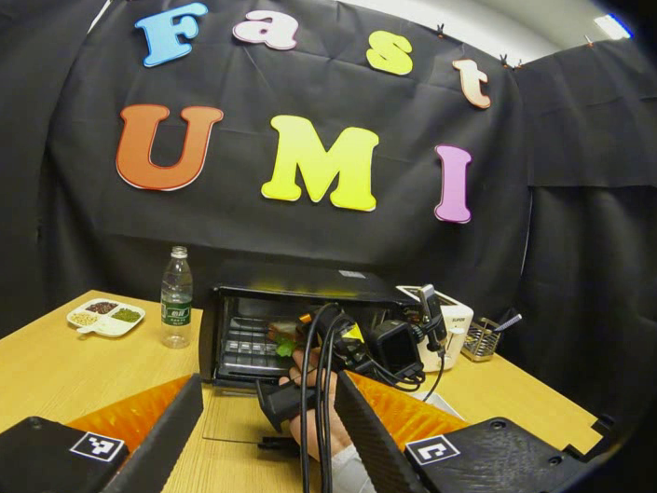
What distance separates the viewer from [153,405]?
0.305 ft

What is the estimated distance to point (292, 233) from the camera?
791mm

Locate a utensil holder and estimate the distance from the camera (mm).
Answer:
(481, 342), 576 mm

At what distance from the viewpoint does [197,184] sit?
2.311 ft

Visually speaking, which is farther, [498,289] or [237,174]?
[498,289]

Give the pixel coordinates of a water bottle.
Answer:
(175,300)

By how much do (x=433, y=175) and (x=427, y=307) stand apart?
1.999 feet

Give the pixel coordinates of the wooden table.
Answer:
(38,376)

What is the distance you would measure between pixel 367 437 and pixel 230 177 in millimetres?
753

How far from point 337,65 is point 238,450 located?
1085mm

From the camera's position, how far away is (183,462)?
0.690ft

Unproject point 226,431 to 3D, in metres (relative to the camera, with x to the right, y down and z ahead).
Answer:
(-0.114, 0.265, 0.288)

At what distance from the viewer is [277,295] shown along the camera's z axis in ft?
1.23

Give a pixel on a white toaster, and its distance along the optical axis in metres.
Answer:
(453, 318), 0.502 metres

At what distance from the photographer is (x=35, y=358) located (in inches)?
10.10

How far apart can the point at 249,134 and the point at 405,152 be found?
0.48 m

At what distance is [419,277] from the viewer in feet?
2.94

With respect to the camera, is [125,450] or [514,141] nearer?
[125,450]

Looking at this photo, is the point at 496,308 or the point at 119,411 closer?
the point at 119,411

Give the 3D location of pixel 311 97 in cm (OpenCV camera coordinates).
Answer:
(-3.2, -50.4, 78.7)

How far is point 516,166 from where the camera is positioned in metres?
0.92

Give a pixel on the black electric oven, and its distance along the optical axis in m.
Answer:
(244,329), 0.516 m

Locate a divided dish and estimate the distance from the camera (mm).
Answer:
(106,317), 451 mm
